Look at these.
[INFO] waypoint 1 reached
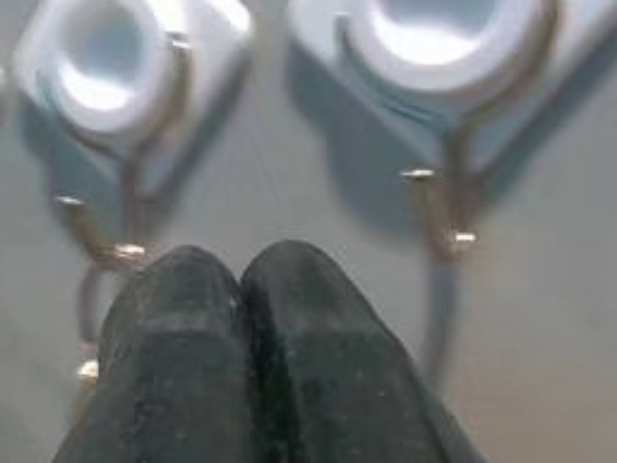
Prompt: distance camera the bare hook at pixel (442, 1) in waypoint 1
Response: 14.5cm

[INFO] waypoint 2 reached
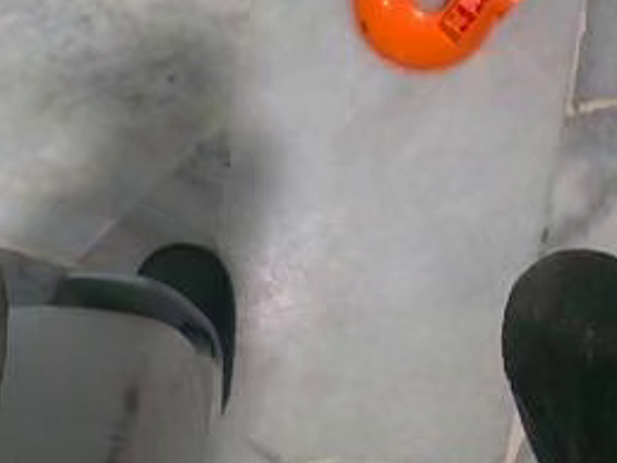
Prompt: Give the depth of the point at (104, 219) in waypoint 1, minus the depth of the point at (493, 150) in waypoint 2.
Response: -47.3cm

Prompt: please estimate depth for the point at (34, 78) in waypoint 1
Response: 18.6cm

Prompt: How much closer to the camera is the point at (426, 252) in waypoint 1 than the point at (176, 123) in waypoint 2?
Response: 48.1cm

